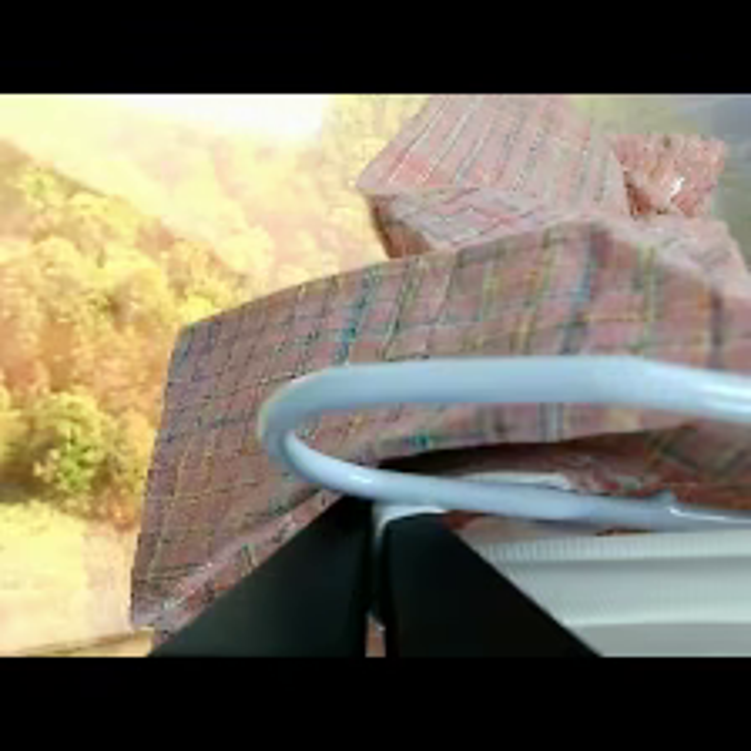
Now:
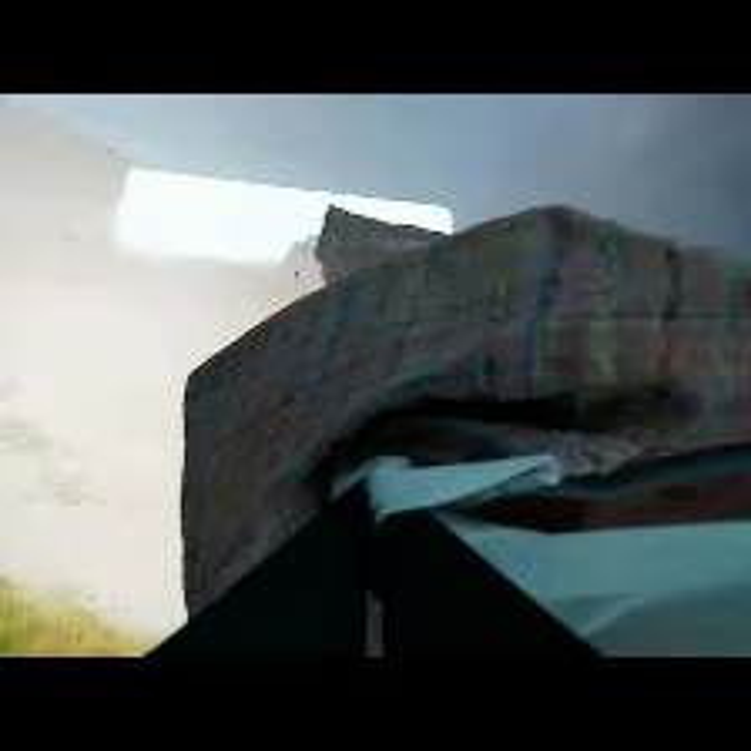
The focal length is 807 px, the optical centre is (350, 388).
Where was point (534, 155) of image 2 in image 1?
out of view
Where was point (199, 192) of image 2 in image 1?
out of view
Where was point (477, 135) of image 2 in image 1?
out of view
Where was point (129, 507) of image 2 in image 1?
out of view
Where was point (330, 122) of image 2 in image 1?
out of view
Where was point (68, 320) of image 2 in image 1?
out of view
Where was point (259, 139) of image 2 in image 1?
out of view
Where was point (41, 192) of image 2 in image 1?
out of view
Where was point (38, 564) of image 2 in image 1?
out of view
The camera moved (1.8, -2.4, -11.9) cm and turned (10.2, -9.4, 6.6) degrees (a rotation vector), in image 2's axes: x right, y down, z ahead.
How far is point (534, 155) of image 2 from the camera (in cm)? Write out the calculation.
Same point in image 1: out of view, so can't triangulate
Estimated depth ≈ 51.0 cm
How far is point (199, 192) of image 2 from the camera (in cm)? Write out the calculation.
Same point in image 1: out of view, so can't triangulate
Estimated depth ≈ 42.8 cm
